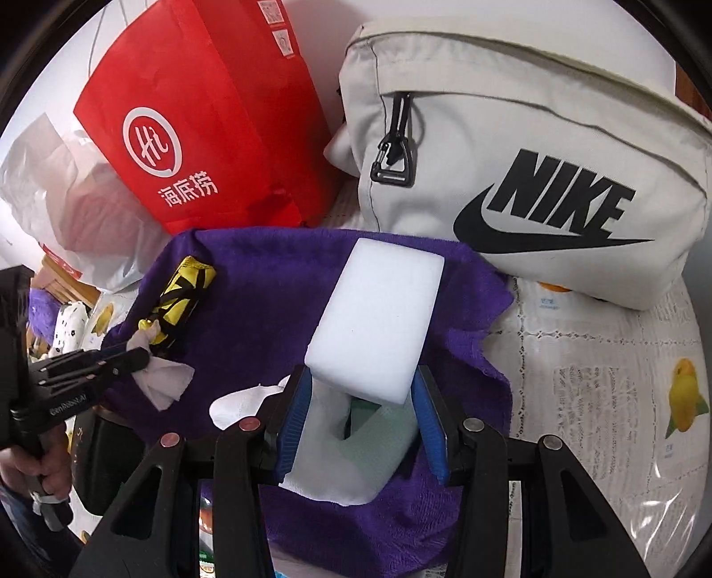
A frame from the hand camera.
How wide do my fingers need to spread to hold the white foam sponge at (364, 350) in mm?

48 mm

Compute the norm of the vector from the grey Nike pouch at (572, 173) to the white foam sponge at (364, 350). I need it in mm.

148 mm

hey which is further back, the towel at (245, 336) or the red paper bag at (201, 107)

the towel

